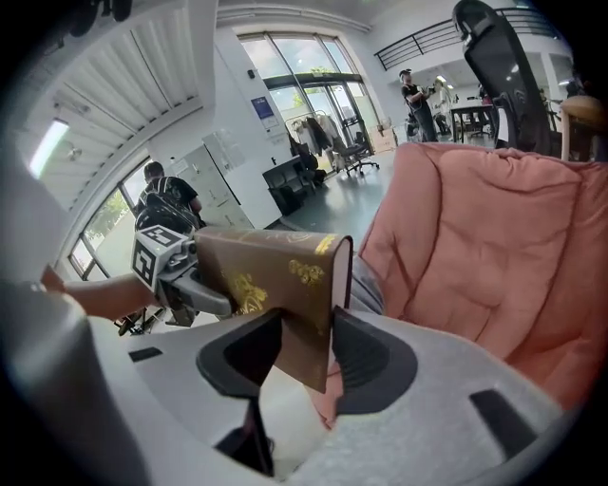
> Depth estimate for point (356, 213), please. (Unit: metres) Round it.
About 1.46 metres from the camera.
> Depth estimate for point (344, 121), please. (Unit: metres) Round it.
About 2.61 metres from the camera.
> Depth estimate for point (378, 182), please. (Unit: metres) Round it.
About 1.89 metres from the camera.
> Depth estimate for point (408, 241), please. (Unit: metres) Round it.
About 0.34 metres from the camera.
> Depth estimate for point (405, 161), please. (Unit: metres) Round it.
About 0.35 metres from the camera.
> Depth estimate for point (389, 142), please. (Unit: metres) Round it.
About 3.26 metres from the camera.
